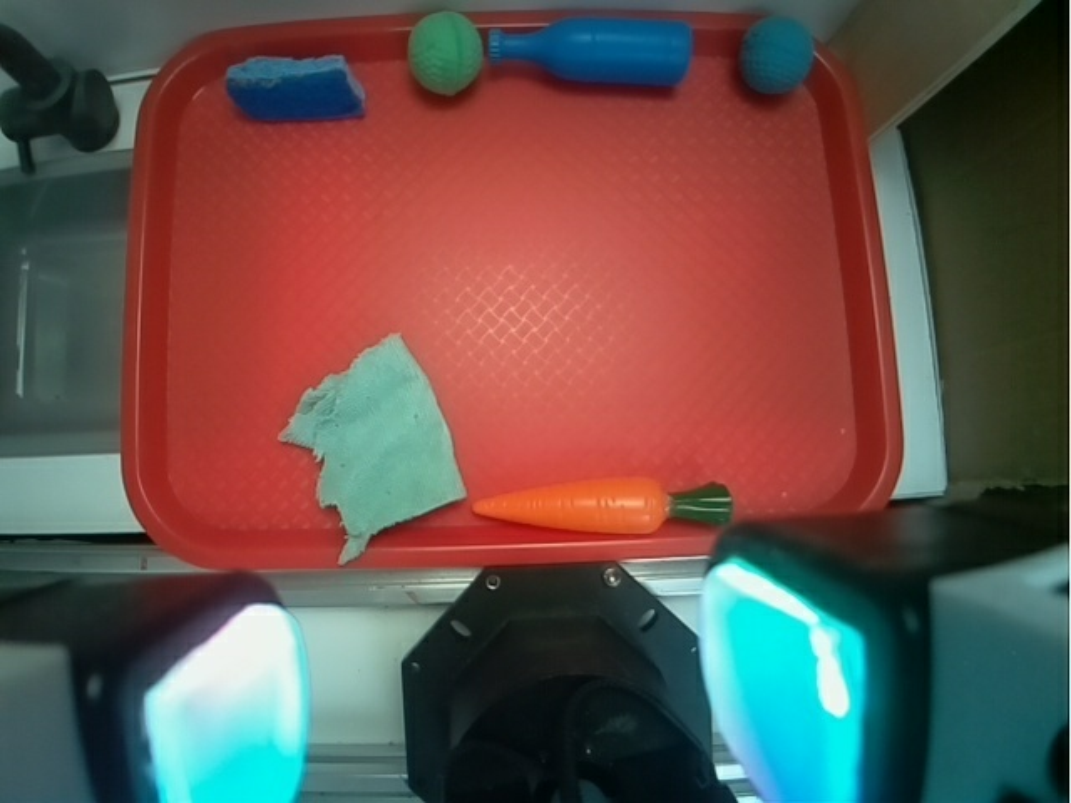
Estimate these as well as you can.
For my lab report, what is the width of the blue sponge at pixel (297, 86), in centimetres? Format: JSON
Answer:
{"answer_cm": 3.2}
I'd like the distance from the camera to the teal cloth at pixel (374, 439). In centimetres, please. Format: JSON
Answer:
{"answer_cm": 28.6}
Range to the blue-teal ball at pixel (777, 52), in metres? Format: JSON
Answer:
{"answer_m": 0.281}
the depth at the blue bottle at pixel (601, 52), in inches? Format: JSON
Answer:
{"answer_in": 11.3}
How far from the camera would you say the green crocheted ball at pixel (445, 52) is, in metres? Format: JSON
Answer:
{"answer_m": 0.279}
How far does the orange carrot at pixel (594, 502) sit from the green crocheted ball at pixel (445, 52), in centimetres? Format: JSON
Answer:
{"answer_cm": 24.5}
